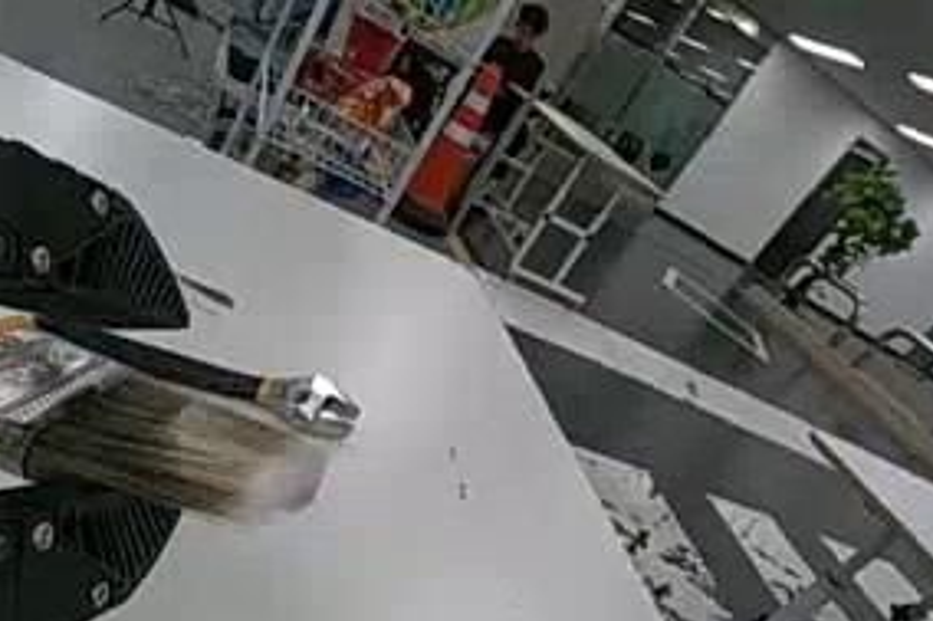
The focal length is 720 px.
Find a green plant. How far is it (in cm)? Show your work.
Location: (875, 228)
Opposite edges: (844, 177), (875, 257)
Apparent size = √((875 − 844)² + (257 − 177)²) = 86 px
Real size ≈ 75.4 cm
Distance = focal length × real size ÷ apparent size = 720 × 75.4 ÷ 86 = 631.3 cm
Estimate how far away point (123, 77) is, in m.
3.082
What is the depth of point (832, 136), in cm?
606.4
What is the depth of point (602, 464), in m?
2.444
